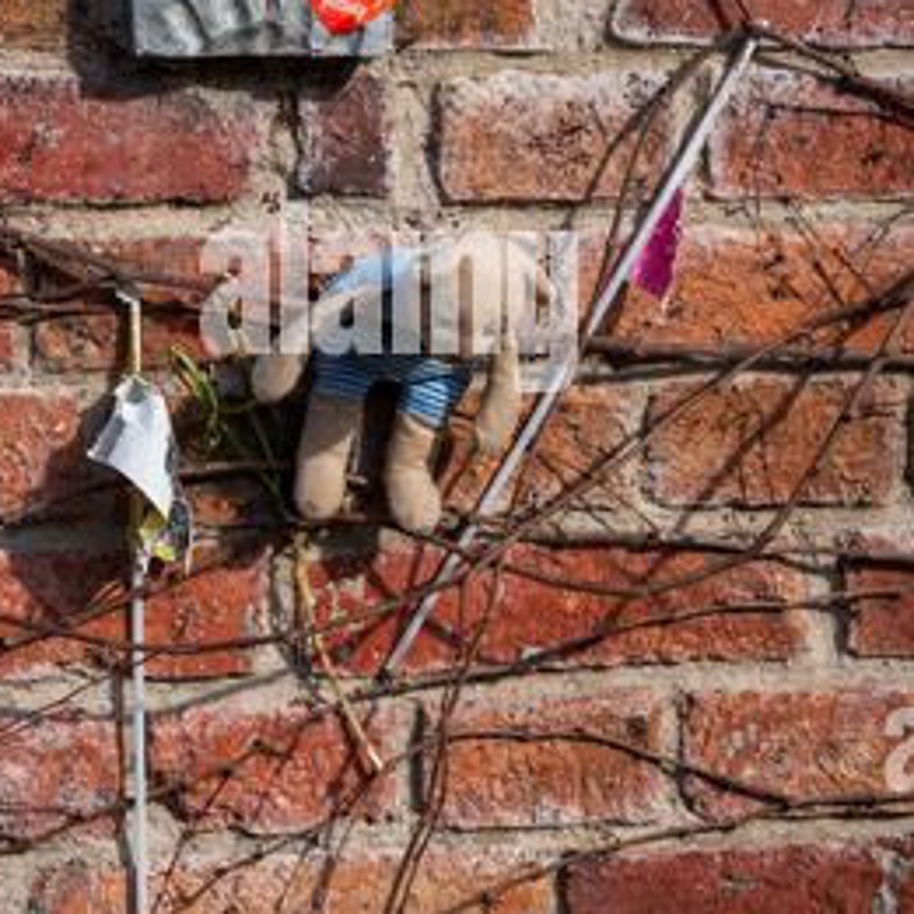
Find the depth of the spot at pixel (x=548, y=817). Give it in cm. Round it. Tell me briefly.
Around 161 cm.
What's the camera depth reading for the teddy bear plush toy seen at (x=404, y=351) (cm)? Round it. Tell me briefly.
The teddy bear plush toy seen at (x=404, y=351) sits about 153 cm away.
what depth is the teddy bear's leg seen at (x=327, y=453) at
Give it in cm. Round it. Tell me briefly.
Roughly 155 cm from the viewpoint.
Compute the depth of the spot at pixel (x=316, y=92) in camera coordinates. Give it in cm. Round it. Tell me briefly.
Depth: 157 cm.
